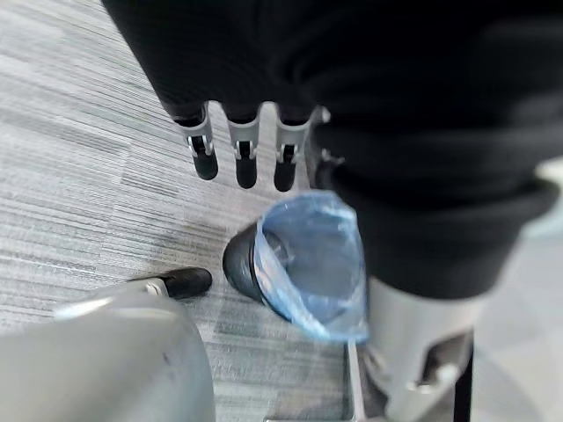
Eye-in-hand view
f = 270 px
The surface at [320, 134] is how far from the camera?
Depth: 2.6 in.

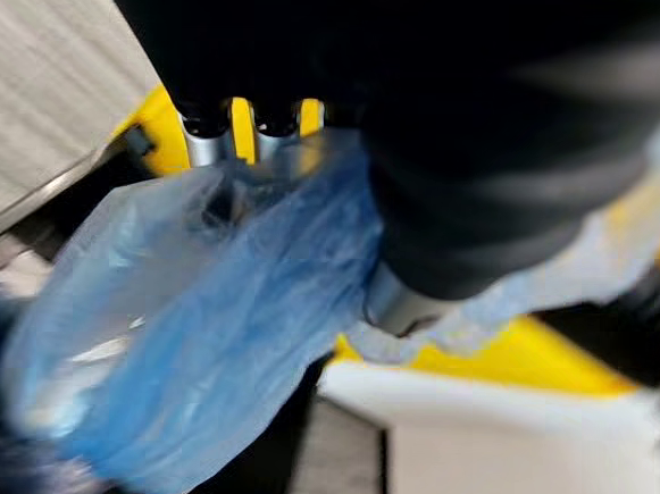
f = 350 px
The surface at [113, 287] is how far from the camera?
Depth: 3.7 in.

